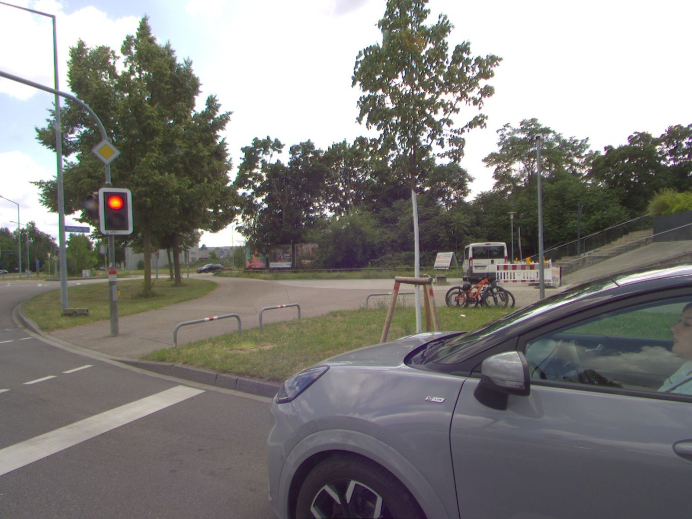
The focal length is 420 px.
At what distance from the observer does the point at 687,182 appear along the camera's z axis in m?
39.4

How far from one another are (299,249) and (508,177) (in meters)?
24.9

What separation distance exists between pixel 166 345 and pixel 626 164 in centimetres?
4192

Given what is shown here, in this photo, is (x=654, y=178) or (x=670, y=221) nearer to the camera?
(x=670, y=221)

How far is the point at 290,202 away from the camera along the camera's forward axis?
169 ft

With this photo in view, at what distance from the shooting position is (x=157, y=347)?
8.14 meters

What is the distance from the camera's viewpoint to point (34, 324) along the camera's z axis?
442 inches

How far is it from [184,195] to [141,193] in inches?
66.7

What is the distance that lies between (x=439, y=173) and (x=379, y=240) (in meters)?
37.8

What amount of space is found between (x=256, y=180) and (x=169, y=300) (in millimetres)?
39074

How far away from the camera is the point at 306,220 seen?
52166 millimetres

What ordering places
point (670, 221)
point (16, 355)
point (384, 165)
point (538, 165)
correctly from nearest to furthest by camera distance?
1. point (384, 165)
2. point (16, 355)
3. point (538, 165)
4. point (670, 221)

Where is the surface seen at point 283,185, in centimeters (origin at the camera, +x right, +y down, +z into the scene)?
(-805, -917, 5487)

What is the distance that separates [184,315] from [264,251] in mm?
41210

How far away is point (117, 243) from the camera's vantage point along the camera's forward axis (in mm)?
24539

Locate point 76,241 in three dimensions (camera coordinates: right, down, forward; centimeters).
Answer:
(-4046, -255, 6448)

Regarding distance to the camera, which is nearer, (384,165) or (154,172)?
(384,165)

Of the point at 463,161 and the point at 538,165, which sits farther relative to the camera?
the point at 538,165

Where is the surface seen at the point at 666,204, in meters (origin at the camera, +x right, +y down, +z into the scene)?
(15.21, -2.49, 19.97)

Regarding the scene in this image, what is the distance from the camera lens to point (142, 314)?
43.4ft

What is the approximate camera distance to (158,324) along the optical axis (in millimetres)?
10961

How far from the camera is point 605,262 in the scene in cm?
2080

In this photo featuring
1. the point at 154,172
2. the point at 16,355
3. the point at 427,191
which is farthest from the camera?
the point at 427,191
